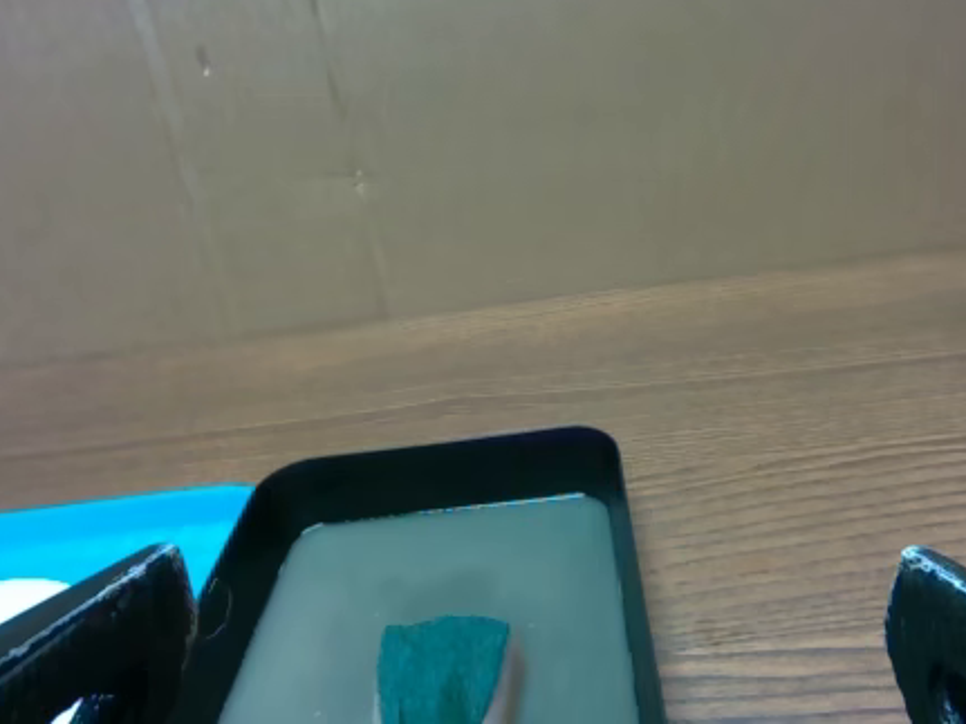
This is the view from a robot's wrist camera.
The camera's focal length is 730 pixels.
(1) How far in front of the end effector tip, along its axis, is the sponge? Roughly is fine.
Solution: 120 millimeters.
(2) How far in front of the end effector tip, along its axis, is the turquoise plastic tray @ (57, 543)? Roughly is fine.
Solution: 251 millimeters.
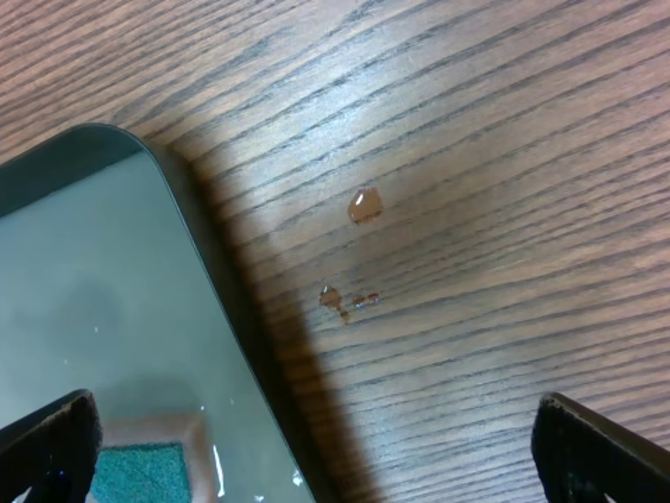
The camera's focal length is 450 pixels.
(3) How far in front of the end effector tip, along its axis, is the green sponge? Roughly is fine.
Solution: 64 millimeters.
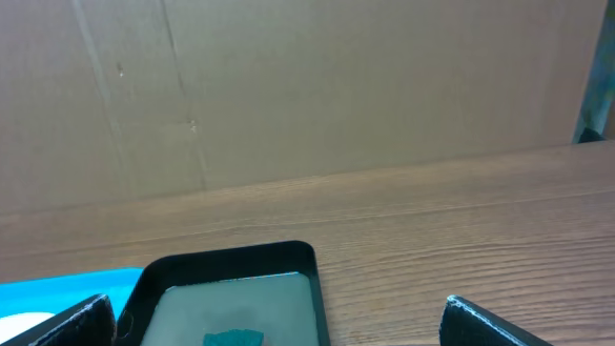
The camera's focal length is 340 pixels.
(4) How far in front of the end effector tip, along its axis, is the black tray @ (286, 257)? Roughly is fine.
Solution: 241 millimeters.
